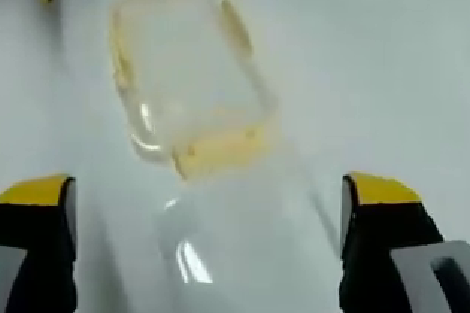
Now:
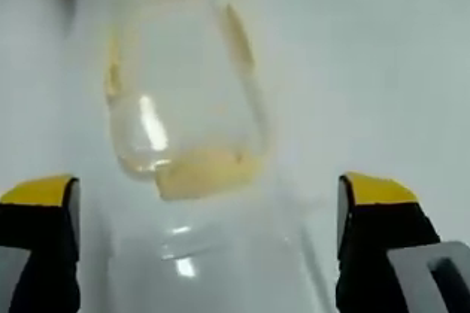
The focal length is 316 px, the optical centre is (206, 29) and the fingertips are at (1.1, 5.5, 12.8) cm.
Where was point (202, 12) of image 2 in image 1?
[200, 8]
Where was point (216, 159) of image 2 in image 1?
[227, 138]
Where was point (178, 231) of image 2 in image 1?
[194, 208]
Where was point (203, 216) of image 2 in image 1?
[218, 191]
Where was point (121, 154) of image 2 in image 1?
[137, 140]
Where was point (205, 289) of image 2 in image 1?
[220, 263]
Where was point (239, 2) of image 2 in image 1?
out of view
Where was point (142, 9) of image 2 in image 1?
[142, 8]
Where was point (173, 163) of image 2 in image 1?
[187, 144]
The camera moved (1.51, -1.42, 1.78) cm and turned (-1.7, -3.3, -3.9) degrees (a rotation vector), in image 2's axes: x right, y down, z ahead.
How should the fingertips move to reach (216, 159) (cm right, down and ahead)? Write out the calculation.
Same point in image 1: (227, 138)
Lens distortion: too large to triangulate
Depth by eye ≈ 19.3 cm
Right of the camera ≈ 0.6 cm
Down from the camera ≈ 8.5 cm
Offset = (right, down, depth) - fingertips = (0.6, 8.5, 19.3) - (1.1, 5.5, 12.8) = (-0.5, 3.0, 6.5) cm
Would closing now pinch that exact spot? no
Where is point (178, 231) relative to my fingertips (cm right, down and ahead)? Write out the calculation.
Same point in image 1: (194, 208)
Lens distortion: too large to triangulate
Depth by eye ≈ 15.8 cm
Right of the camera ≈ -1.7 cm
Down from the camera ≈ 11.9 cm
Offset = (right, down, depth) - fingertips = (-1.7, 11.9, 15.8) - (1.1, 5.5, 12.8) = (-2.8, 6.4, 3.0) cm
Would closing now pinch that exact spot? no
